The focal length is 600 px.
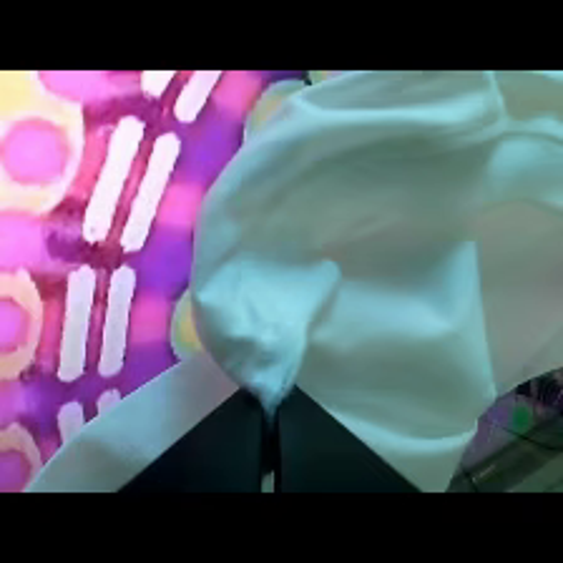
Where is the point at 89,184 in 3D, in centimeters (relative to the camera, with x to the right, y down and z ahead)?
(-5.4, -3.4, 18.8)

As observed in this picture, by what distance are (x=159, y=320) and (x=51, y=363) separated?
39 mm

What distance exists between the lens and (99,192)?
0.625 feet

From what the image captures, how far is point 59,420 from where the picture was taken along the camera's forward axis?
0.686 feet

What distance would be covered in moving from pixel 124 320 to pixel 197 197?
0.163 feet

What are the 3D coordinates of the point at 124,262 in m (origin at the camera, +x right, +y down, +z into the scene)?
(-0.046, -0.010, 0.203)

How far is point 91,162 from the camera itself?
0.186 meters

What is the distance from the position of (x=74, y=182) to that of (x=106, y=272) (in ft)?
0.105

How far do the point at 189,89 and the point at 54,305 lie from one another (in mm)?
83

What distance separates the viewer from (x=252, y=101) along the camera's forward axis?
20.8 centimetres

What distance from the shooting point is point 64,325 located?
0.653 ft

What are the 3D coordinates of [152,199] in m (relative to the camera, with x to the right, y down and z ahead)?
(-0.037, -0.031, 0.200)

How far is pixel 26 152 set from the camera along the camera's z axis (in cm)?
17.5

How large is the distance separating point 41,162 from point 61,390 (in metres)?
0.077

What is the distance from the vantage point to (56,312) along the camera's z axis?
19.6 cm

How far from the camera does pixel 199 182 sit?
208 mm

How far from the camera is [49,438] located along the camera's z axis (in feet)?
0.686

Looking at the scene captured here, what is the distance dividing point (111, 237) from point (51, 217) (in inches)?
0.80
